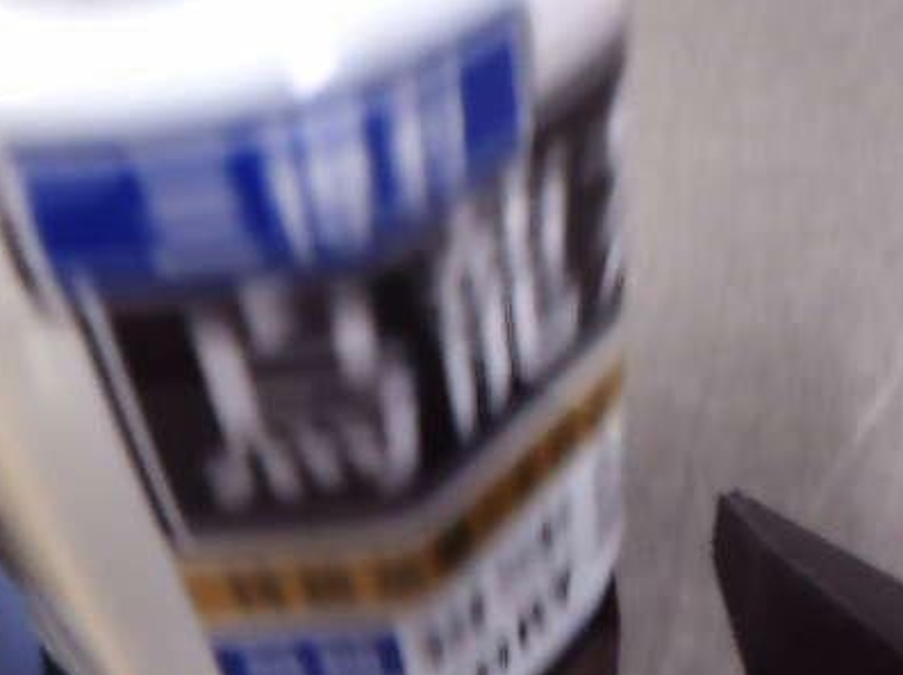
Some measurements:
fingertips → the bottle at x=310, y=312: 56 mm.
